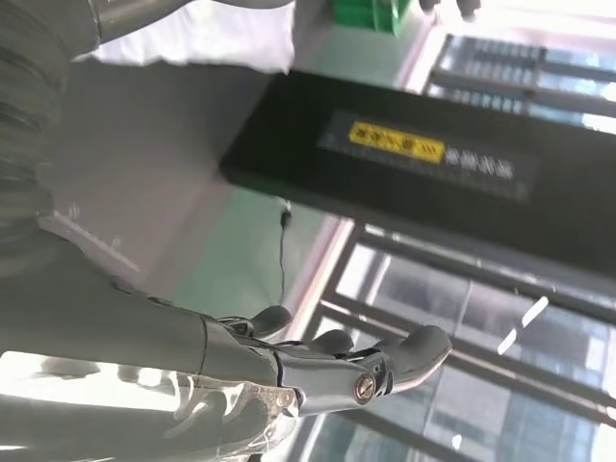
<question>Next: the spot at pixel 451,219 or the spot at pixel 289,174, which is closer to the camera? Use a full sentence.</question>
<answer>Looking at the spot at pixel 451,219 and the spot at pixel 289,174, what sits nearer the lens is the spot at pixel 451,219.</answer>
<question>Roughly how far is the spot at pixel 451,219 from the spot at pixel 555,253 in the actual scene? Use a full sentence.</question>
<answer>The spot at pixel 555,253 lies at a distance from the spot at pixel 451,219 of about 86 mm.</answer>
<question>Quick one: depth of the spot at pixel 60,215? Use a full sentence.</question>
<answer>Measured from the camera, the spot at pixel 60,215 is 300 mm away.</answer>
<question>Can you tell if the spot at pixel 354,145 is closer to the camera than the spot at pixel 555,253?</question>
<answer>Nope</answer>
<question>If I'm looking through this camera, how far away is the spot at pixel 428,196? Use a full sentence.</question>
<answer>The image puts the spot at pixel 428,196 at a depth of 364 mm.</answer>
